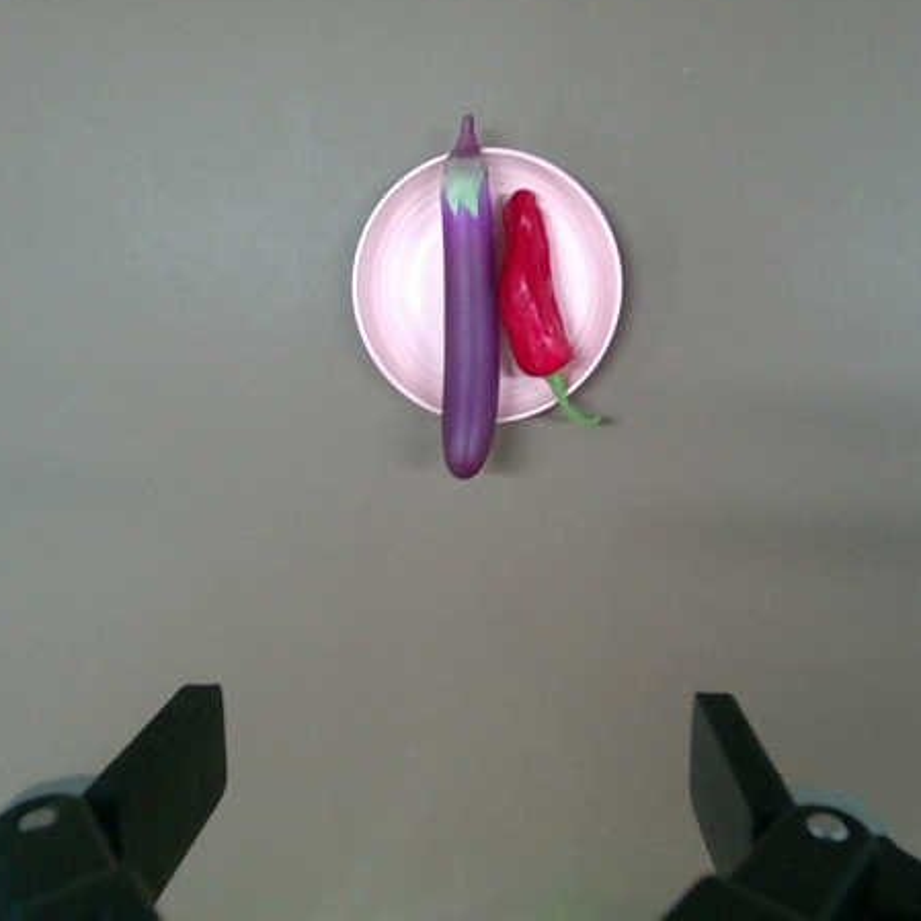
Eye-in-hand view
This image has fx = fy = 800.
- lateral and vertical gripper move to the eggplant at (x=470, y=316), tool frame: left 1.7 centimeters, up 11.1 centimeters
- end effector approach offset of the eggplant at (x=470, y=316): 39.8 centimeters
